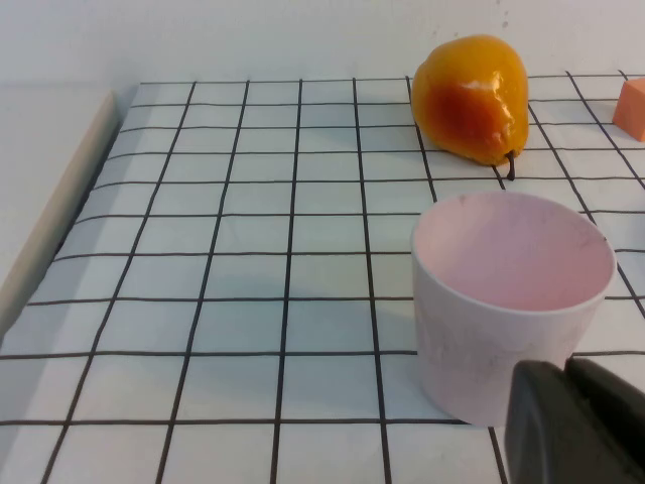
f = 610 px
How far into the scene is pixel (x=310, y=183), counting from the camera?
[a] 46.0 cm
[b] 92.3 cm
[a]
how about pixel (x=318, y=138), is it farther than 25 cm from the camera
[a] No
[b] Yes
[b]
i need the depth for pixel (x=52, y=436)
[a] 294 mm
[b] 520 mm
[a]
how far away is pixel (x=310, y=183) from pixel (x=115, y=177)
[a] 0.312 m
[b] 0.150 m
[b]
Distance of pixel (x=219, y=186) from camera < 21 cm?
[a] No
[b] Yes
[a]
